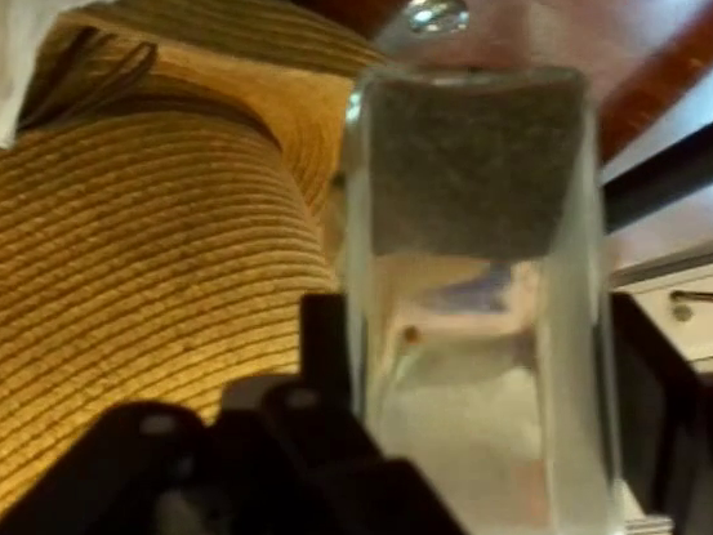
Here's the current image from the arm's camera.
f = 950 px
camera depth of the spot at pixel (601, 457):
15 cm
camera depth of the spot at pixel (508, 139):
16 cm
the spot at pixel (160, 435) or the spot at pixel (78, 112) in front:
the spot at pixel (160, 435)
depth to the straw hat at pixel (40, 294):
23 cm
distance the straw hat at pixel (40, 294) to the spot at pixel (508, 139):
13 cm
